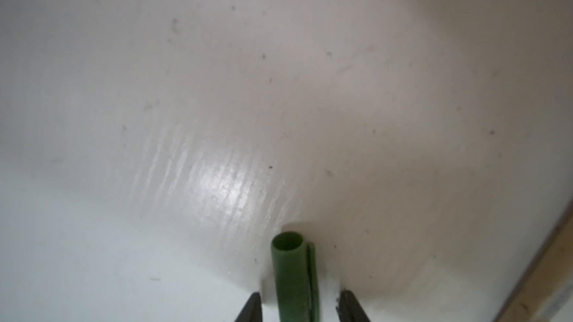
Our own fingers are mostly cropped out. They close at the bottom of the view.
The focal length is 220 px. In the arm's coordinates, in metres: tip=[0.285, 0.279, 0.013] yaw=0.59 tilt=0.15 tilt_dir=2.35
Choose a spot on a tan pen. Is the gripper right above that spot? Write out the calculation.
Tan pen: at (538, 287)
Spot straight below the gripper: (298, 304)
Error right in the image ~ 0.093 m
Error up in the image ~ 0.013 m
Image right, in the arm's axes = (cos(yaw), sin(yaw)) = (cos(0.59), sin(0.59)) = (0.831, 0.556)
Image up, in the arm's axes = (-sin(yaw), cos(yaw)) = (-0.556, 0.831)
Move = error right * image right + error up * image up = 0.093 * (0.831, 0.556) + 0.013 * (-0.556, 0.831) = (0.070, 0.063) m
Target = tip + move = (0.285, 0.279) + (0.070, 0.063) = (0.355, 0.342) m
Distance to move = sqrt(0.070**2 + 0.063**2) = 0.094 m
Lined up (within 0.02 m)? 0.094 >= 0.02, so no
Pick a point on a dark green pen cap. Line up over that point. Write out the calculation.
Dark green pen cap: at (292, 277)
Spot straight below the gripper: (298, 304)
Error right in the image ~ -0.002 m
Error up in the image ~ 0.021 m
Image right, in the arm's axes = (cos(yaw), sin(yaw)) = (cos(0.59), sin(0.59)) = (0.831, 0.556)
Image up, in the arm's axes = (-sin(yaw), cos(yaw)) = (-0.556, 0.831)
Move = error right * image right + error up * image up = -0.002 * (0.831, 0.556) + 0.021 * (-0.556, 0.831) = (-0.013, 0.016) m
Target = tip + move = (0.285, 0.279) + (-0.013, 0.016) = (0.272, 0.295) m
Distance to move = sqrt((-0.013)**2 + 0.016**2) = 0.021 m
Already lined up (within 0.02 m)? 0.021 >= 0.02, so no
